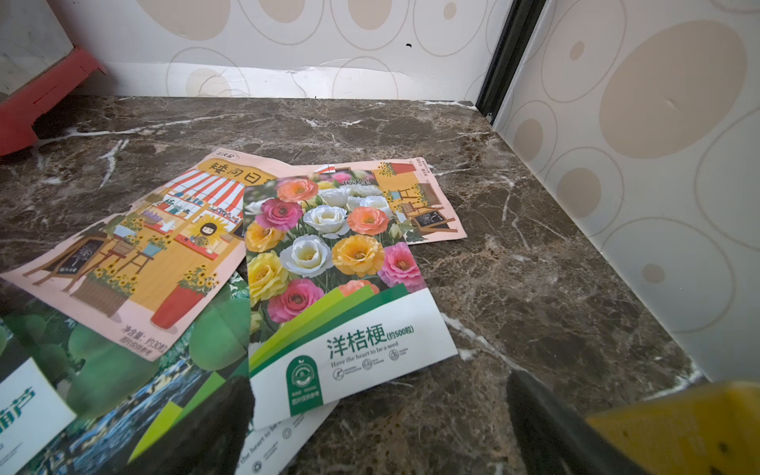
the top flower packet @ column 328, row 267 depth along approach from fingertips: 9.8 cm
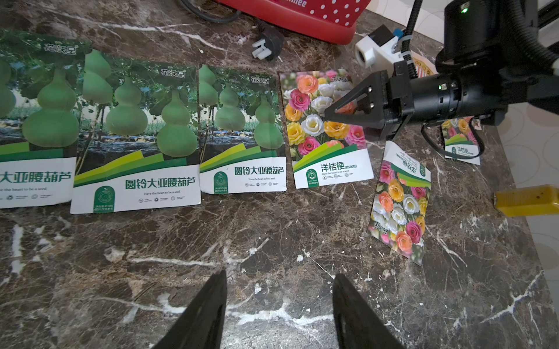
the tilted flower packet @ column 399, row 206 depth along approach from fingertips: 21.1 cm
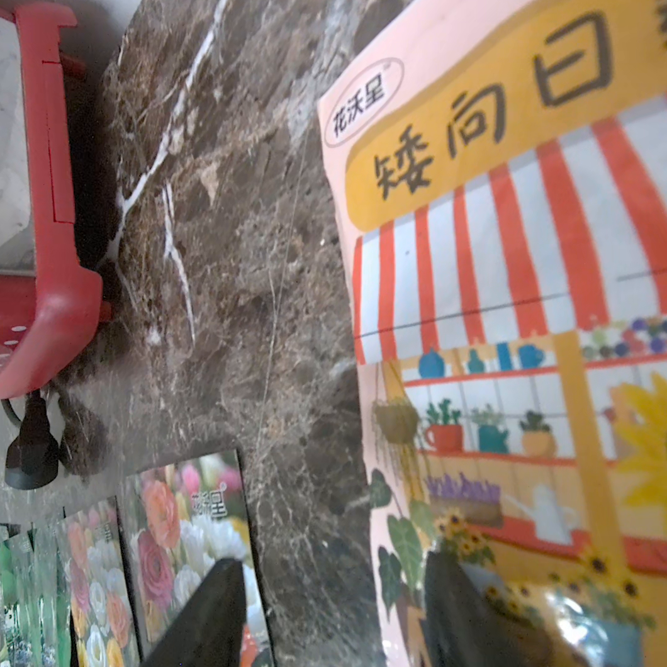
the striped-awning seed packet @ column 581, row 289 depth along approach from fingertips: 0.7 cm
